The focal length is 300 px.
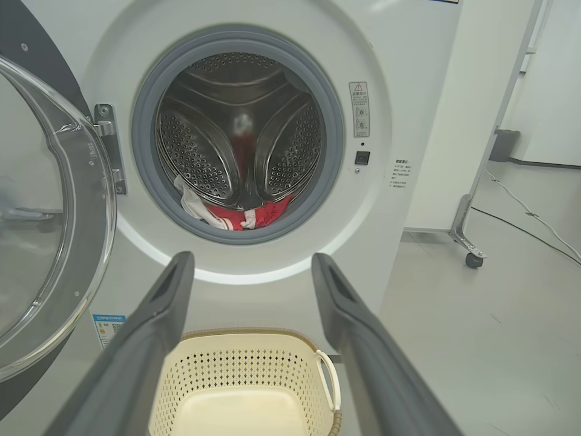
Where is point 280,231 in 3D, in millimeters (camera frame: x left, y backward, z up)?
(18, -523, -26)

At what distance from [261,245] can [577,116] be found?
3.726 m

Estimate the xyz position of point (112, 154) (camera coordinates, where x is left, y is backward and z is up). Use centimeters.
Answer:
(27.4, -43.4, 9.8)

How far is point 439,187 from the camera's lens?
1194 mm

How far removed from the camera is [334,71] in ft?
1.419

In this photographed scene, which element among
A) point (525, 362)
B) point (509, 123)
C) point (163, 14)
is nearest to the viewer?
point (163, 14)

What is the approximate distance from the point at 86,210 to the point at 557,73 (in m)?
3.783

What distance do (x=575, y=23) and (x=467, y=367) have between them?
3.362 metres

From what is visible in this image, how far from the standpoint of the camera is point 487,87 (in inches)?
40.56

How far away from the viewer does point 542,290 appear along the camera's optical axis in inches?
42.42

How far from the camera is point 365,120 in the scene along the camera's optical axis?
1.534 feet

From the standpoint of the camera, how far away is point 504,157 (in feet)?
10.333

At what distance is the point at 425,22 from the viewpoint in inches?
16.00

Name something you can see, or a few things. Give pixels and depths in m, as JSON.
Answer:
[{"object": "white washing machine", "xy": [415, 109], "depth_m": 0.453}, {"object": "cream basket", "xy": [239, 388], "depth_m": 0.571}, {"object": "castor", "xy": [469, 259], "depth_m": 1.187}]

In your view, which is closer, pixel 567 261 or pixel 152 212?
pixel 152 212

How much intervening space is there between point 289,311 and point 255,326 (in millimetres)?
76

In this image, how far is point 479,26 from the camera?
0.943m

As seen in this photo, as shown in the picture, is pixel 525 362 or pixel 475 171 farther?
pixel 475 171
